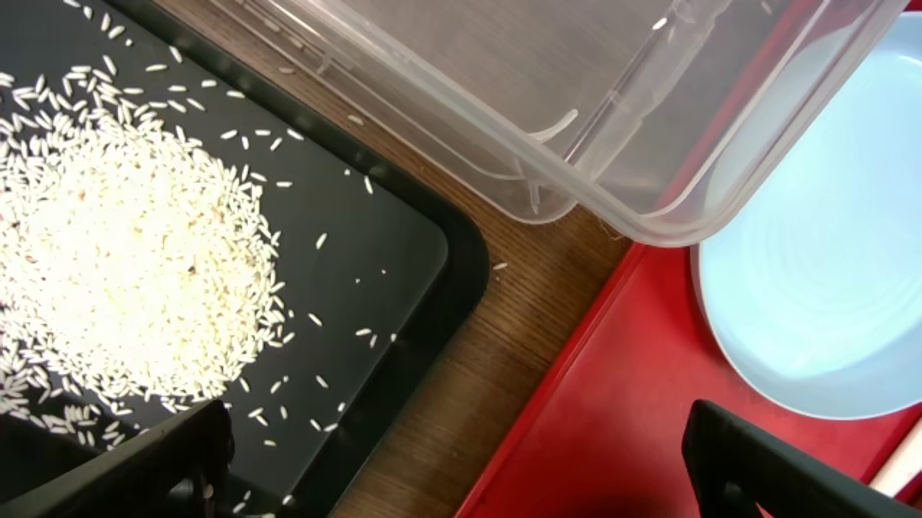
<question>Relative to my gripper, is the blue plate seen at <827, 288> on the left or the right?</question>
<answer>right</answer>
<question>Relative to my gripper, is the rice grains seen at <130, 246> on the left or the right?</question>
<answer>left</answer>
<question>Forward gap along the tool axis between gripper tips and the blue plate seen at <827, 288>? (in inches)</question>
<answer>5.2 in</answer>
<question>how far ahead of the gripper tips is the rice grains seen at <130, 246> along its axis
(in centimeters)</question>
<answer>9.6 cm</answer>
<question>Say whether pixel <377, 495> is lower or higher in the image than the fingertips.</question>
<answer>lower</answer>
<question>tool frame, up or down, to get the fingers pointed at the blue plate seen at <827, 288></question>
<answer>down</answer>
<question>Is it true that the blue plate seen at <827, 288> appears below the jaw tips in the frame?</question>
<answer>no</answer>
